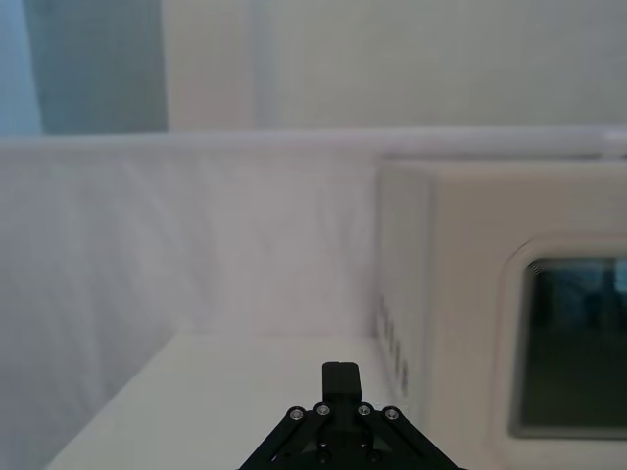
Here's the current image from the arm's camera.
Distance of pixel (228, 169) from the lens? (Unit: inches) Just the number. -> 20.1
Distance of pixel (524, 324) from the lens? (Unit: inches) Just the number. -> 9.5
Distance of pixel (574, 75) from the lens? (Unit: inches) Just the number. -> 22.9
